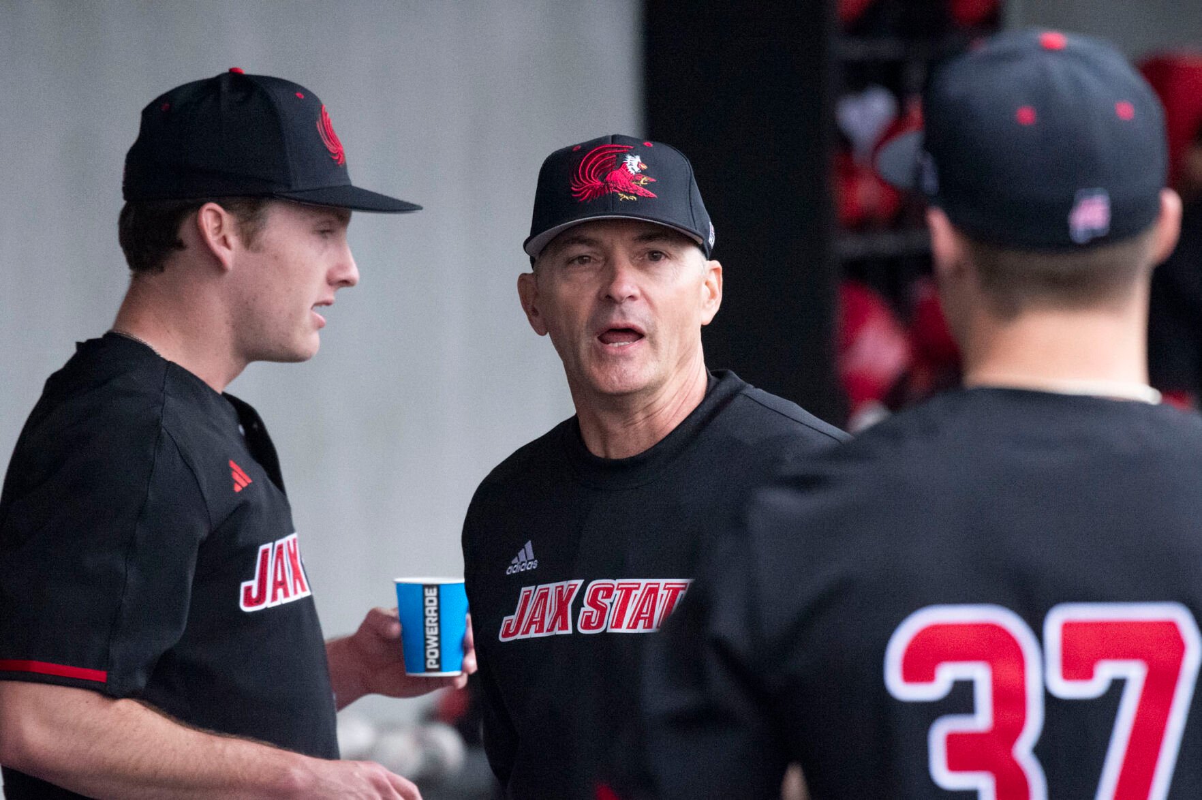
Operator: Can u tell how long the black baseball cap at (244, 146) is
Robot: approx. 0.27 meters
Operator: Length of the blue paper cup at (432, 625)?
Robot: approx. 0.09 meters
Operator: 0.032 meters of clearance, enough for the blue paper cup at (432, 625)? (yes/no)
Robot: no
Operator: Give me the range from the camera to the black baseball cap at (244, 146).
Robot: approx. 1.93 meters
